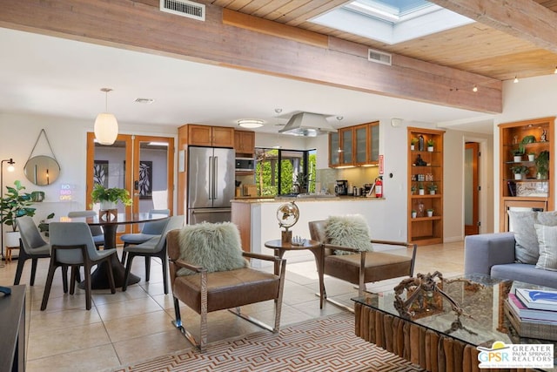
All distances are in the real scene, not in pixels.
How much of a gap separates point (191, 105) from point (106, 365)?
3.87 meters

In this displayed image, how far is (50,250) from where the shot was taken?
3.85m

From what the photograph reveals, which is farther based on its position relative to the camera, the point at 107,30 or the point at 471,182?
the point at 471,182

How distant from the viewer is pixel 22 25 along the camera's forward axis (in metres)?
2.45

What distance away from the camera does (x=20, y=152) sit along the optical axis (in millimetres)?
6258

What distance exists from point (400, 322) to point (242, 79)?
301cm

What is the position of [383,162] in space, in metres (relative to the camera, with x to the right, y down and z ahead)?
(1.88, -0.42, 6.77)

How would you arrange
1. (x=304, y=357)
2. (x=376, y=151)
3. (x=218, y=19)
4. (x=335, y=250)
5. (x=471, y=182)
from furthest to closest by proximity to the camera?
(x=471, y=182), (x=376, y=151), (x=335, y=250), (x=218, y=19), (x=304, y=357)

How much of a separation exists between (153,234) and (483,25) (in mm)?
4347

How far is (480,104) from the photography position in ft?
18.0

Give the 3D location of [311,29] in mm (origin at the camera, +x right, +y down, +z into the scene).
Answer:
(307, -1473, 3557)

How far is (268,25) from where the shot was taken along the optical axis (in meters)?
3.35

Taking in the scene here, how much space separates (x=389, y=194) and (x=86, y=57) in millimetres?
5191

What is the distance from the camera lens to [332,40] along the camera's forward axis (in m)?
3.76

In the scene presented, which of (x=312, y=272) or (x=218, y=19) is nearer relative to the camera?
(x=218, y=19)

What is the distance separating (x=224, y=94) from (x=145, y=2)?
6.68 feet

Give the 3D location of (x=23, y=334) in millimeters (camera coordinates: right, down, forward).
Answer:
(-1043, 604, 1544)

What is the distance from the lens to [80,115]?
20.5ft

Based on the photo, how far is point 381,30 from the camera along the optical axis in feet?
12.6

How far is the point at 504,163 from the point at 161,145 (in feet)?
20.0

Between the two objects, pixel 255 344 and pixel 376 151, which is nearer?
pixel 255 344

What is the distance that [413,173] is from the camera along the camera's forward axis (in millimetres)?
7375

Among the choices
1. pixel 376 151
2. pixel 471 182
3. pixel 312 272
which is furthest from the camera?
pixel 471 182
